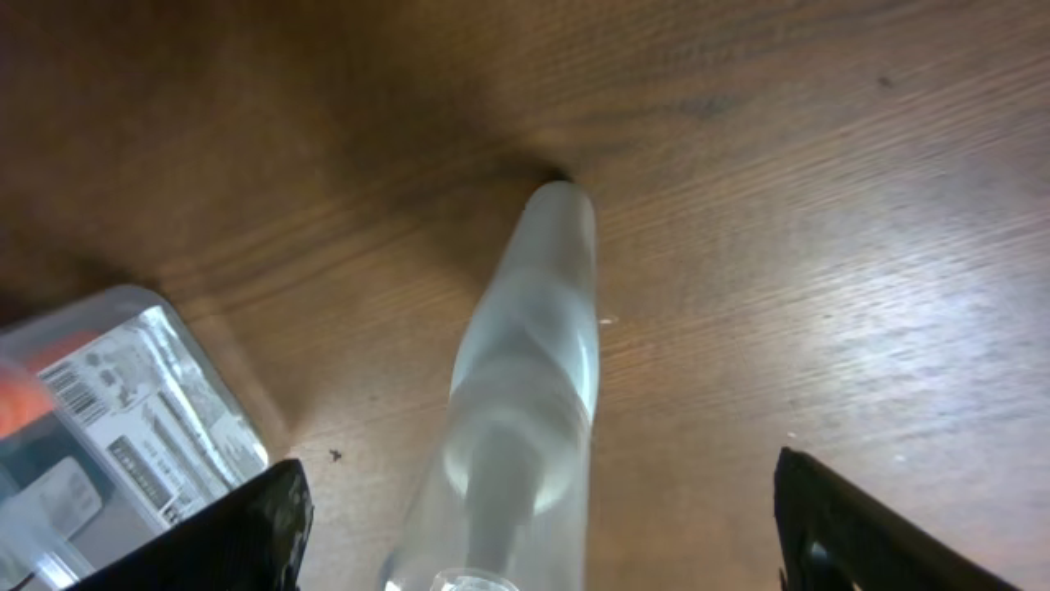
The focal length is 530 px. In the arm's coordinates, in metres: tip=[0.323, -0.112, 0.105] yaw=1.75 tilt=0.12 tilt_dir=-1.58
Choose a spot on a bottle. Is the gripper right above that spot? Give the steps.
Bottle: pixel (494, 532)
Spot straight below the gripper: (519, 489)
Gap right in the image ≈ -0.002 m
Gap up in the image ≈ 0.005 m, after correcting for the viewing angle (in raw pixels, the point is below the landing spot)
Image right, in the arm's axes = (cos(yaw), sin(yaw)) = (cos(1.75), sin(1.75)) = (-0.178, 0.984)
Image up, in the arm's axes = (-sin(yaw), cos(yaw)) = (-0.984, -0.178)
Move = gap right * image right + gap up * image up = -0.002 * (-0.178, 0.984) + 0.005 * (-0.984, -0.178) = (-0.005, -0.003) m
Target = tip + move = (0.323, -0.112) + (-0.005, -0.003) = (0.318, -0.115) m
Length of the move = sqrt((-0.005)^2 + (-0.003)^2) = 0.006 m
Lined up (within 0.02 m)? 0.006 < 0.02, so yes
